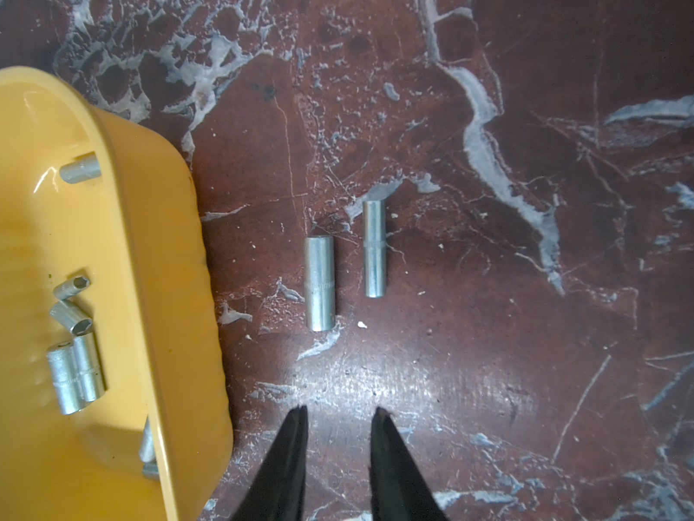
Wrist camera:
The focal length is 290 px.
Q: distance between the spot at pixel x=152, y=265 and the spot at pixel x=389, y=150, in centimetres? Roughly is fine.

~13 centimetres

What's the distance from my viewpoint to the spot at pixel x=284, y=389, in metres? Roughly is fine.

Its depth is about 0.19 metres.

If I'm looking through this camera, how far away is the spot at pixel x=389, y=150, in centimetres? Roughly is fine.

That's 15 centimetres.

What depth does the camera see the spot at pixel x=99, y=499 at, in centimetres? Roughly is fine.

20 centimetres or so.

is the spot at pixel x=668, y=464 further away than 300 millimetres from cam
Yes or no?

no

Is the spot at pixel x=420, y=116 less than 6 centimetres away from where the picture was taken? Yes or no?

no

